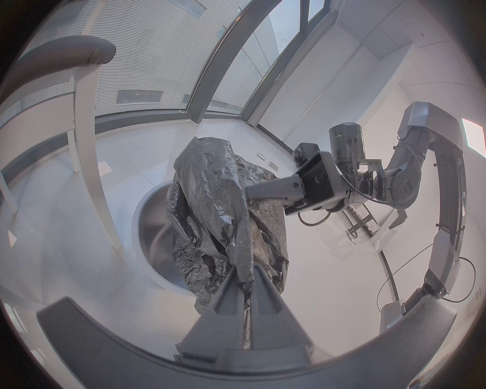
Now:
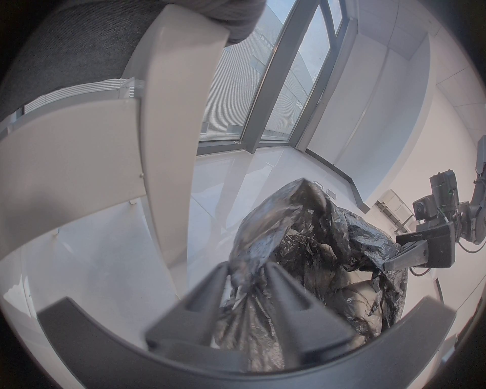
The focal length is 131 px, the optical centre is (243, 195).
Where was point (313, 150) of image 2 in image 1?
[264, 126]
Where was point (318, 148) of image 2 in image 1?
[269, 124]
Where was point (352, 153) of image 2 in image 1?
[302, 132]
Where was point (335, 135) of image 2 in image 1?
[287, 113]
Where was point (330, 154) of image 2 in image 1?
[281, 131]
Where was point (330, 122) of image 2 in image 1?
[285, 101]
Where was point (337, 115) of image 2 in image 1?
[292, 95]
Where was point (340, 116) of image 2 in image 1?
[295, 96]
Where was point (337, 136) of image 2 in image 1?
[290, 115]
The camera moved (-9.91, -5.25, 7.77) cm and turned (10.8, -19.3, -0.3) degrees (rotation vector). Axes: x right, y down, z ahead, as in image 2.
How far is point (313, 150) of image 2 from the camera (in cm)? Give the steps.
Match in image 1: (264, 126)
Lens distortion: too large to triangulate
Estimated depth: about 221.0 cm
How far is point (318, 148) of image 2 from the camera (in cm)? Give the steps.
Match in image 1: (269, 124)
Lens distortion: too large to triangulate
Estimated depth: about 214.9 cm
